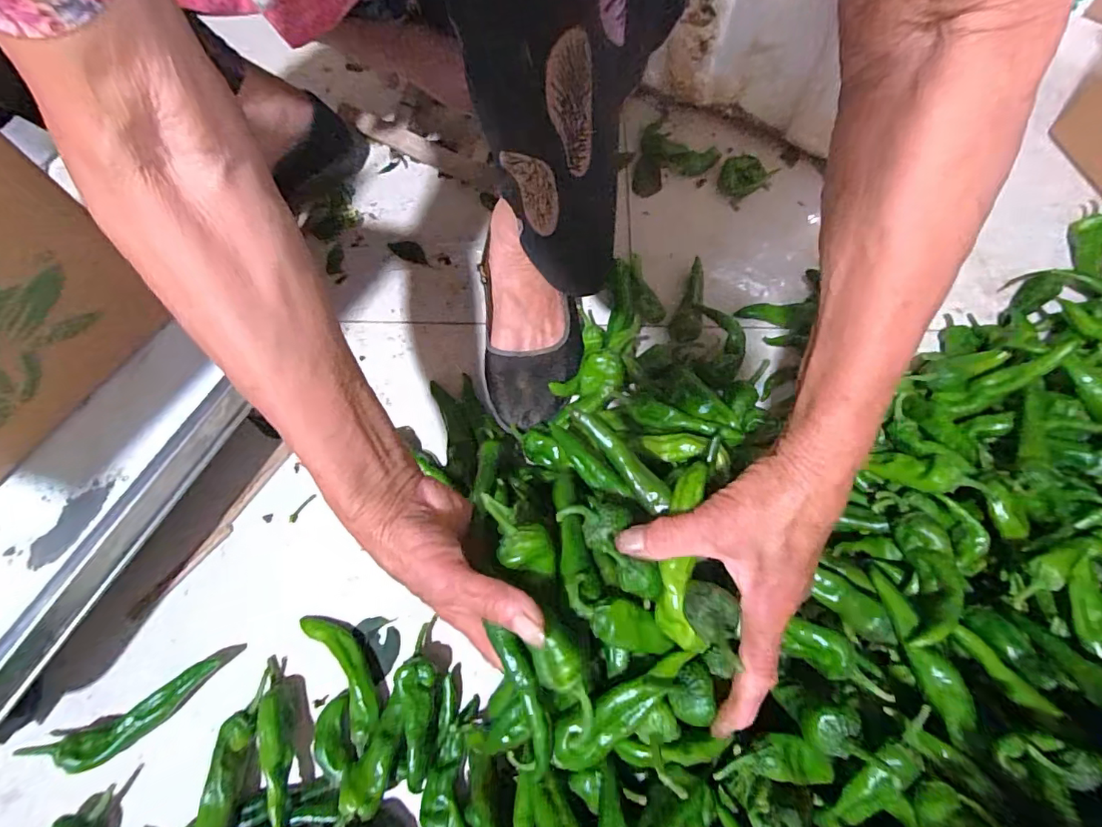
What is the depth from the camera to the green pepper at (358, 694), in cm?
39.5
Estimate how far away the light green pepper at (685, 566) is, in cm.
30.7
